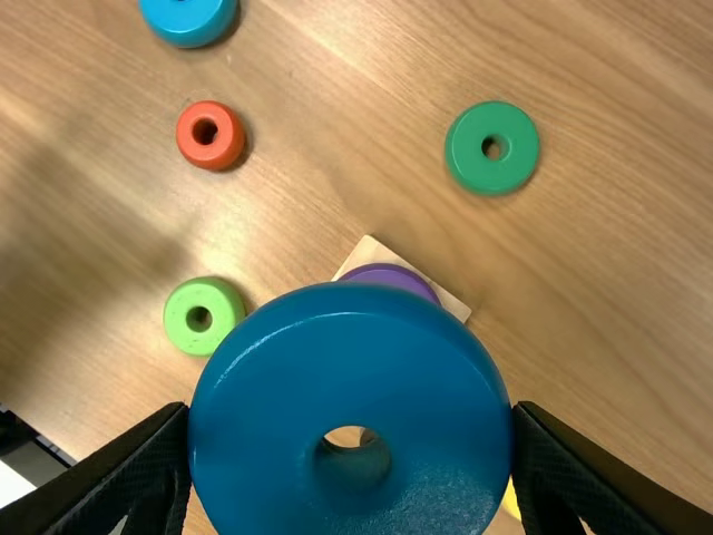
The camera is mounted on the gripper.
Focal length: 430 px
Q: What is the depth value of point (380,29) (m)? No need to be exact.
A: Point (380,29) sits about 0.28 metres away.
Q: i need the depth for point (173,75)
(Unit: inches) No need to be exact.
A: I'd say 12 inches.
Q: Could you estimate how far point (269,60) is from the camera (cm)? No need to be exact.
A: Its depth is about 29 centimetres.
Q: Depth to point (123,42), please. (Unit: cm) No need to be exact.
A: 29 centimetres or so.
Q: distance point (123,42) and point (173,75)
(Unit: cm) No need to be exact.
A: 4 centimetres or so.
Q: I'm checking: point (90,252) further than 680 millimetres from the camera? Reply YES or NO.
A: NO
